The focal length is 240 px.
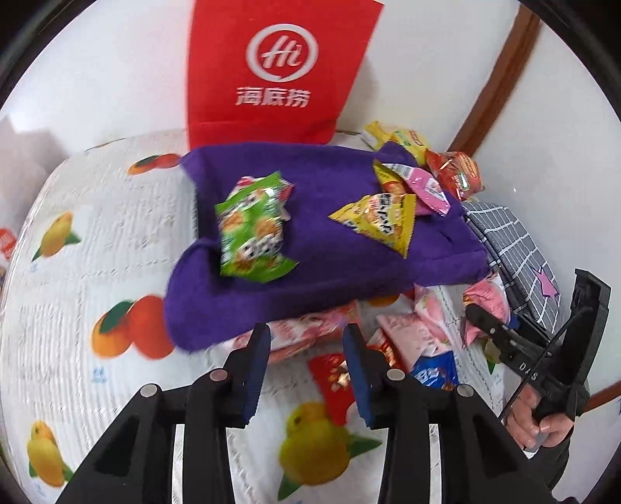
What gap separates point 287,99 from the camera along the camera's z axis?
0.254 meters

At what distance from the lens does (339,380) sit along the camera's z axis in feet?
0.531

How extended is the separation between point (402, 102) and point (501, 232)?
1.151ft

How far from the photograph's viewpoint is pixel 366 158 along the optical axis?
32.0cm

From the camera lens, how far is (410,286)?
8.63 inches

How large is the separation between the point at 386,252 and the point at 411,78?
1.411ft

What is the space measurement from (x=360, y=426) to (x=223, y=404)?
0.129 meters

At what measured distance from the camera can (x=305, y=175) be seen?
289 mm

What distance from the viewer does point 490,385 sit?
0.181 m

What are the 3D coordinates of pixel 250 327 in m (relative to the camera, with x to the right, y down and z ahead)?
(-0.038, 0.039, 0.156)

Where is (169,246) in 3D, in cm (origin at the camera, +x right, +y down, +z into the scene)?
(-12.5, -2.1, 19.2)

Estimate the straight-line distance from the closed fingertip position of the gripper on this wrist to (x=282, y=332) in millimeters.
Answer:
25

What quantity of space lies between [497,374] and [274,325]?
0.261 meters

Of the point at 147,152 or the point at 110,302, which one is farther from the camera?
the point at 147,152

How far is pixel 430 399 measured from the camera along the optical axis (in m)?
0.063

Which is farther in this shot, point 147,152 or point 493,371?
point 147,152

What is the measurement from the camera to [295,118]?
0.285 metres

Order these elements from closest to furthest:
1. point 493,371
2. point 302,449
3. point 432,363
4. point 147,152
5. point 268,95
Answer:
1. point 302,449
2. point 432,363
3. point 493,371
4. point 268,95
5. point 147,152

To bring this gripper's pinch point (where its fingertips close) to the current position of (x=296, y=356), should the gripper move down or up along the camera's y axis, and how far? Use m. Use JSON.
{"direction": "down", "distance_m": 0.030}

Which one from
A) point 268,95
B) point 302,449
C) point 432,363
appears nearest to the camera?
point 302,449

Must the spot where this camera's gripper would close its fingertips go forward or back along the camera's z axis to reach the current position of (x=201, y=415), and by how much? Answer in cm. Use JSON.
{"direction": "back", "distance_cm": 7.6}

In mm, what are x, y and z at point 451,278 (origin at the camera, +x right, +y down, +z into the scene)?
(171, 11, 243)

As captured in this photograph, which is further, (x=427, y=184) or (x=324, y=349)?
(x=427, y=184)

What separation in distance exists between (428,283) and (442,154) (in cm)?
31.0

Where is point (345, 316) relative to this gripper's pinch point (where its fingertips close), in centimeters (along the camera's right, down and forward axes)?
(3.0, 0.1, 4.7)

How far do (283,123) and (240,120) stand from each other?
6.1 cm

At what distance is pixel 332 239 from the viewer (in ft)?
0.780
